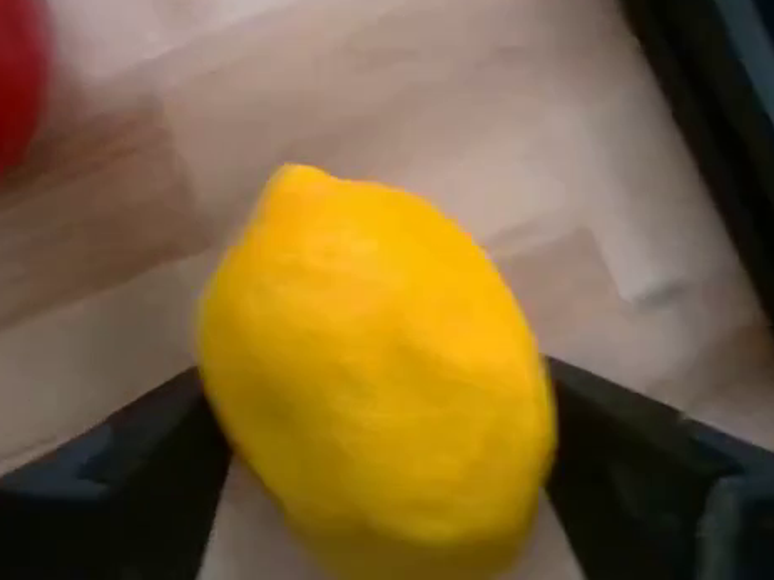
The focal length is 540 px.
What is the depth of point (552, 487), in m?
0.092
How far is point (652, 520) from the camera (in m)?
0.068
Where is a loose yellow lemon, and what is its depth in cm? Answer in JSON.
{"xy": [373, 380], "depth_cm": 7.7}
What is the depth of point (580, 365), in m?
0.113
